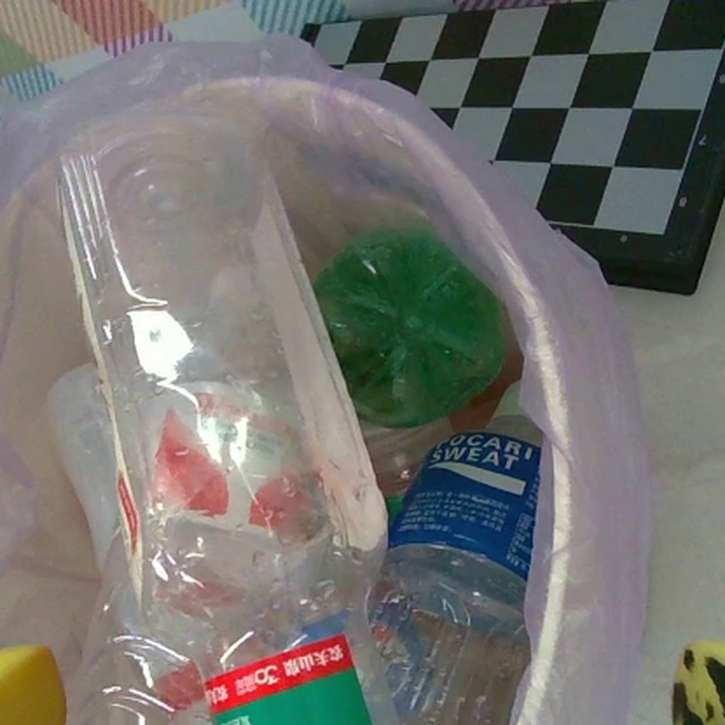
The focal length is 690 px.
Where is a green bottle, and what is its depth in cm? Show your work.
Location: (416, 327)
Edge pixels: (382, 231), (449, 413)
Apparent size = √((449 − 382)² + (413 − 231)²) = 194 px
Real size ≈ 5.8 cm
Distance = focal length × real size / apparent size = 690 × 5.8 / 194 = 20.6 cm
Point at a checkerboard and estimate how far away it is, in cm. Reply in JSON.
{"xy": [614, 105], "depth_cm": 42.5}
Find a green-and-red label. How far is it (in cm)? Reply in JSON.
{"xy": [290, 717], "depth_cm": 14.2}
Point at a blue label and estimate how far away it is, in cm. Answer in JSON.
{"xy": [470, 502], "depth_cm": 21.4}
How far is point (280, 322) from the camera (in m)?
0.17
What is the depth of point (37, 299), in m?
0.28
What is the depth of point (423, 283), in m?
0.20
